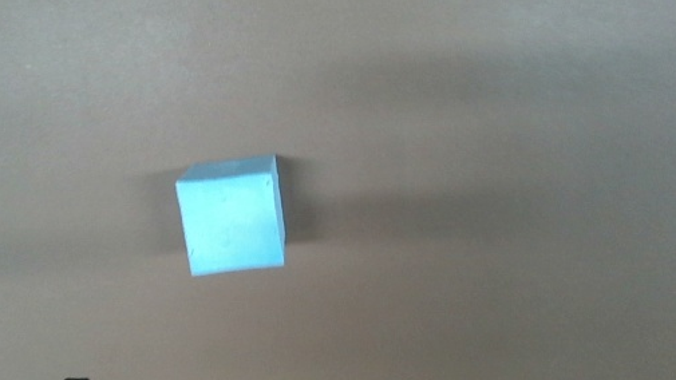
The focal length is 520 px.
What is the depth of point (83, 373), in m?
0.414
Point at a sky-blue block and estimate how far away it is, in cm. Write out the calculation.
Pixel: (230, 216)
Endpoints: (183, 221), (281, 210)
Size in the image = sqrt((281 - 183)^2 + (221 - 210)^2) = 99 px
Physical size ≈ 6.0 cm
Distance = focal length * physical size / size in the image = 520 * 6.0 / 99 = 31.5 cm
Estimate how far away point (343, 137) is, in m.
0.357
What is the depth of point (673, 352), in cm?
39.8
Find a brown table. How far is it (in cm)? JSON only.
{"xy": [541, 51], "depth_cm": 33.9}
